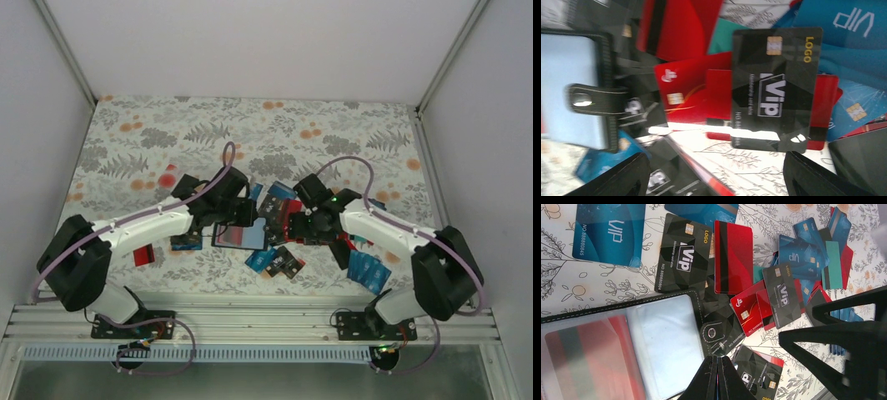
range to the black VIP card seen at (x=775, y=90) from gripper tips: 6.0 centimeters
